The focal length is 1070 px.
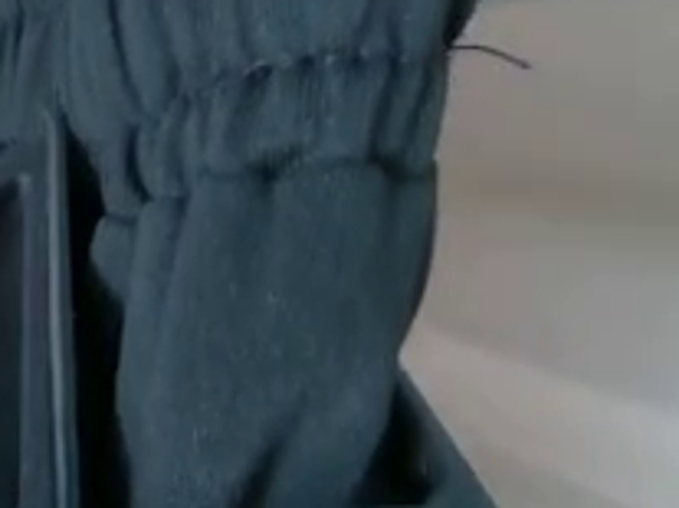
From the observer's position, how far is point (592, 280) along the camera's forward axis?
74.8 cm

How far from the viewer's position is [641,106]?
28.27 inches

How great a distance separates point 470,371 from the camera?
0.83 metres

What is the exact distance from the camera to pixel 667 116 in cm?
70.3

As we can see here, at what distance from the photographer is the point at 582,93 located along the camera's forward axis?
0.76 metres

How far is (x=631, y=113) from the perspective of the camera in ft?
2.37

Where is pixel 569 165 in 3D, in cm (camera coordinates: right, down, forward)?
(14.6, -6.0, 76.4)

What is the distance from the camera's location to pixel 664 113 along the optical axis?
705mm

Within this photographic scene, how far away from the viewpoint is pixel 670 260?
27.52 inches

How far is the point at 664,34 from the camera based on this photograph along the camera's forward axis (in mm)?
702
